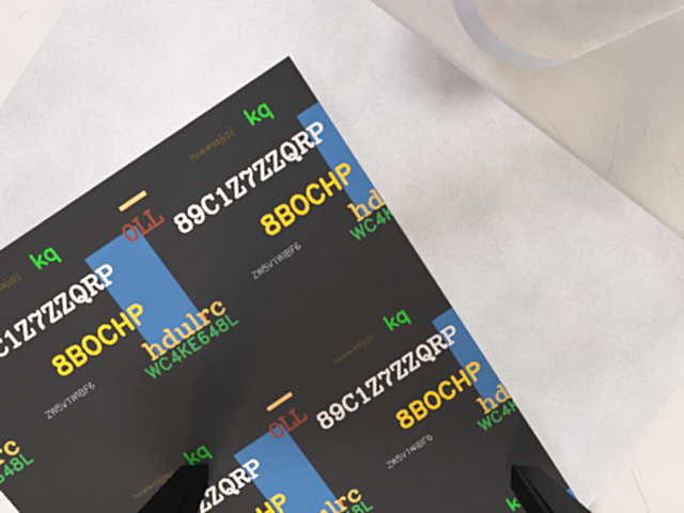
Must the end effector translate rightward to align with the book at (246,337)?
no

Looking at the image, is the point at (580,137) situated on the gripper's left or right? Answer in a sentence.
Horizontally, the point at (580,137) is offset from the gripper to the right.

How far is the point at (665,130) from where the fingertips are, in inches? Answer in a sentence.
Right now, the point at (665,130) is 6.0 inches from the gripper tips.

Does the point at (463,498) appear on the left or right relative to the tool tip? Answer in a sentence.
With the gripper as reference, the point at (463,498) sits to the right.

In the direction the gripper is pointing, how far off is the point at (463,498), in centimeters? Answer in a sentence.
For the fingertips to be even with the point at (463,498), the arm must advance 0.5 centimeters.

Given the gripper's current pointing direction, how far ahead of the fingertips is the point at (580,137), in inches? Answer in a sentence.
The forward offset of the point at (580,137) from the gripper's fingertips along the tool axis is 1.8 inches.

